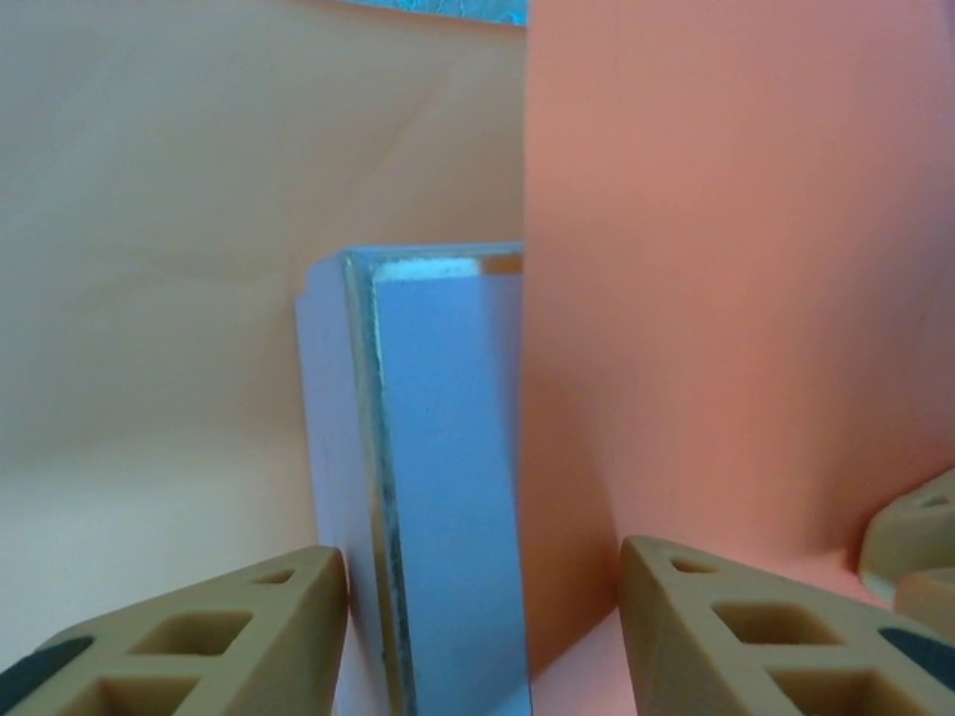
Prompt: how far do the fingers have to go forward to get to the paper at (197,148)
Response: around 6.4cm

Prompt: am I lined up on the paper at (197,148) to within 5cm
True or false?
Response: false

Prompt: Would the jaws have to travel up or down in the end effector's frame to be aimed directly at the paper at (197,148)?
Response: up

